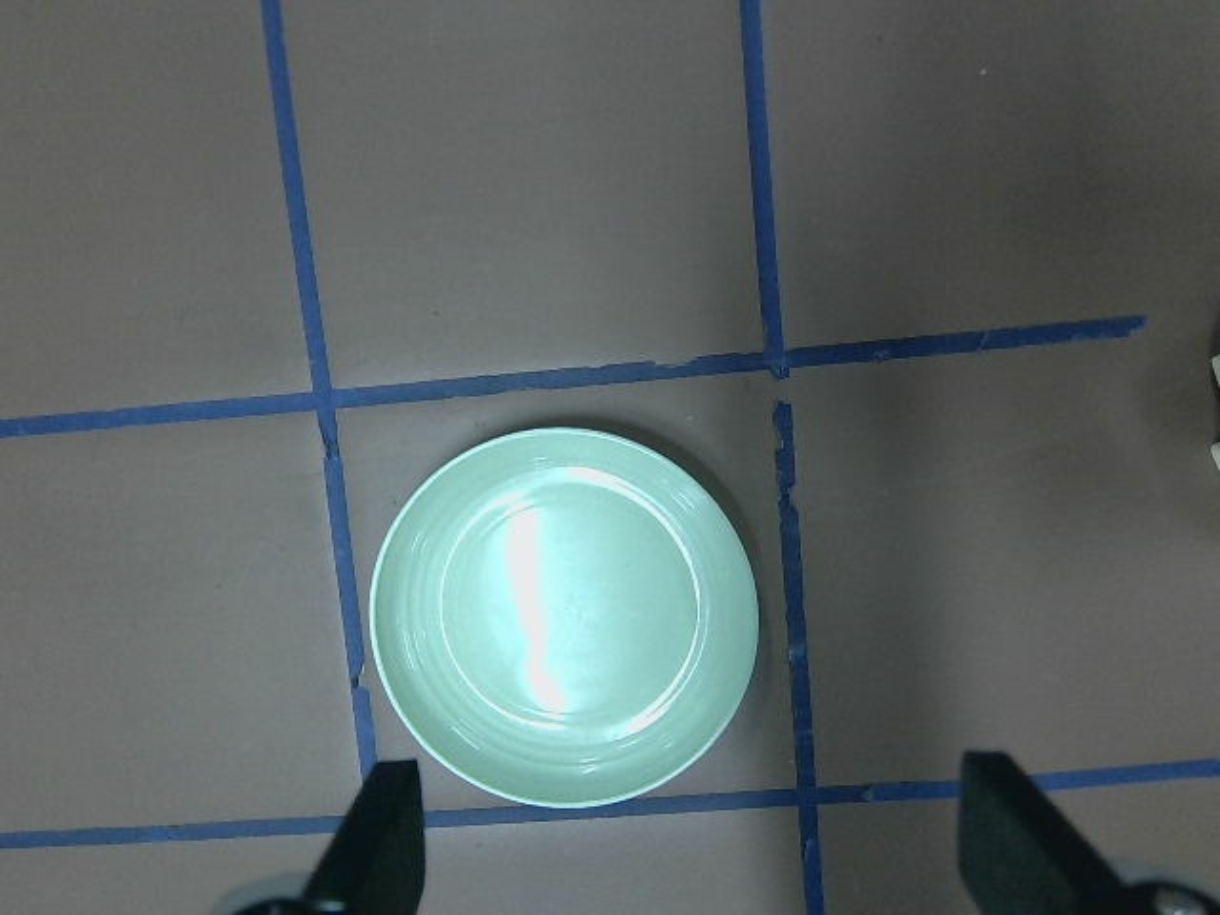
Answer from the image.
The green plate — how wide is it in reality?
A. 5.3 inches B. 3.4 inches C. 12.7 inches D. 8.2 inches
D
